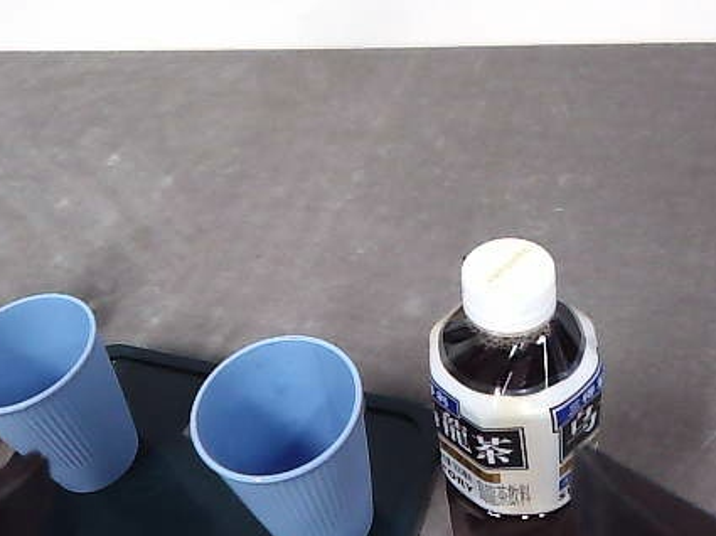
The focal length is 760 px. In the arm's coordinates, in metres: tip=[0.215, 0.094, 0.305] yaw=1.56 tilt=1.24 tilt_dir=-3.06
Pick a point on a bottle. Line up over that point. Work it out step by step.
Bottle: at (516, 359)
Where the gripper would land: below the picture
Gap right in the picture ≈ 0.046 m
Gap up in the picture ≈ 0.107 m
Picture right, in the arm's axes = (cos(yaw), sin(yaw)) = (cos(1.56), sin(1.56)) = (0.011, 1.000)
Picture up, in the arm's axes = (-sin(yaw), cos(yaw)) = (-1.000, 0.011)
Move = gap right × picture right + gap up × picture up = 0.046 × (0.011, 1.000) + 0.107 × (-1.000, 0.011) = (-0.106, 0.047) m
Goal = tip + move = (0.215, 0.094) + (-0.106, 0.047) = (0.109, 0.141) m
Distance to move = √((-0.106)² + 0.047²) = 0.116 m
Lined up before moving (within 0.02 m)? 0.116 ≥ 0.02, so no
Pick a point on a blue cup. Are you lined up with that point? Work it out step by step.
Blue cup: at (32, 369)
Where the gripper would land: below the picture
Gap right in the picture ≈ -0.221 m
Gap up in the picture ≈ 0.238 m
Picture right, in the arm's axes = (cos(yaw), sin(yaw)) = (cos(1.56), sin(1.56)) = (0.011, 1.000)
Picture up, in the arm's axes = (-sin(yaw), cos(yaw)) = (-1.000, 0.011)
Move = gap right × picture right + gap up × picture up = -0.221 × (0.011, 1.000) + 0.238 × (-1.000, 0.011) = (-0.240, -0.218) m
Goal = tip + move = (0.215, 0.094) + (-0.240, -0.218) = (-0.025, -0.124) m
Distance to move = √((-0.240)² + (-0.218)²) = 0.324 m
Lined up (within 0.02 m)? 0.324 ≥ 0.02, so no
